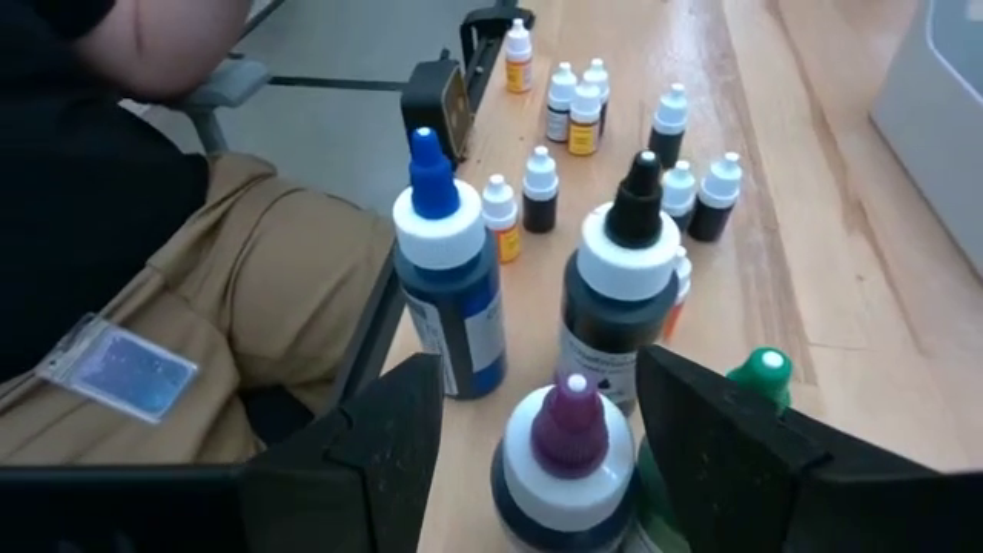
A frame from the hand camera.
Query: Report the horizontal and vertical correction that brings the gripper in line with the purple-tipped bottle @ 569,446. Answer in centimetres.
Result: Right by 0.4 centimeters, down by 0.9 centimeters
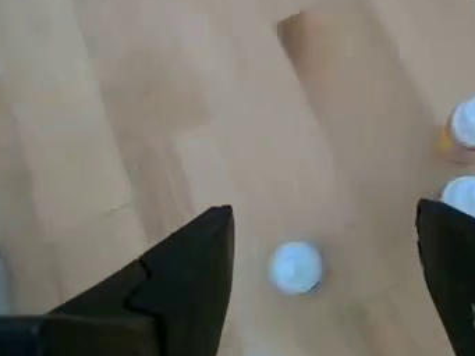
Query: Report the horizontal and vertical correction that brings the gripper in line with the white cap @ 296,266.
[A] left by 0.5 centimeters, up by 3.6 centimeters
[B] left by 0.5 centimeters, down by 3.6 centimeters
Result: B
